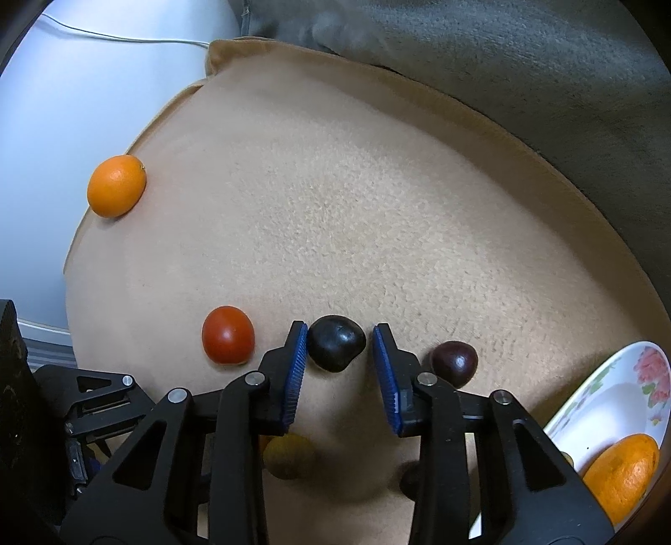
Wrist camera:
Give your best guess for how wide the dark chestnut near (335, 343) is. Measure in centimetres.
2.7 centimetres.

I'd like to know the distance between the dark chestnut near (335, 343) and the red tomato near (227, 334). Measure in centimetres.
5.5 centimetres.

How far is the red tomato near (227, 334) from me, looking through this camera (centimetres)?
11.9 centimetres.

